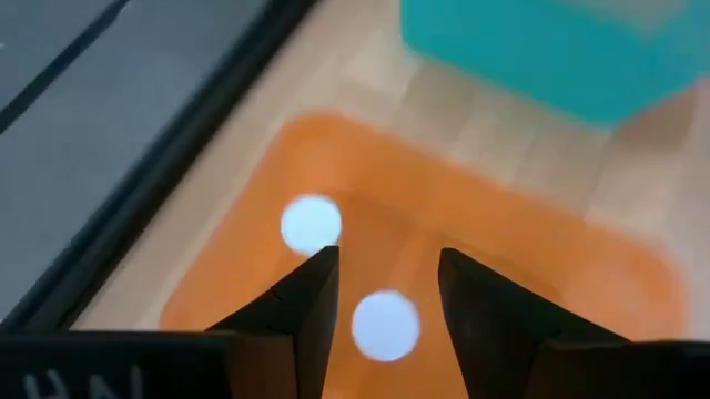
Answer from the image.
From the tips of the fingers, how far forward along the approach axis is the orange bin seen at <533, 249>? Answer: Around 3.7 in
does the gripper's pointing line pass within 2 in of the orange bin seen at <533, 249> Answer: No
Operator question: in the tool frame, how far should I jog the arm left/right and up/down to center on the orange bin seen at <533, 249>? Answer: Right by 3.7 in, down by 1.7 in
